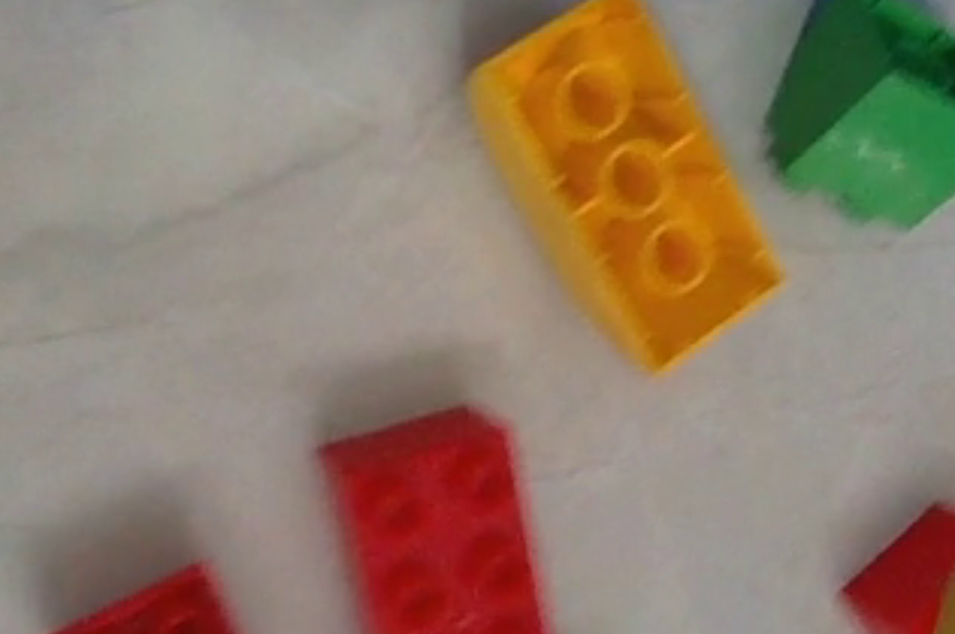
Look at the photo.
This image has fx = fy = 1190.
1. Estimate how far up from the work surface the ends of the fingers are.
~120 mm
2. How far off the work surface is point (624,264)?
~19 mm
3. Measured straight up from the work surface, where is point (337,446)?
~0 mm
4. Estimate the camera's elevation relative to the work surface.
~208 mm
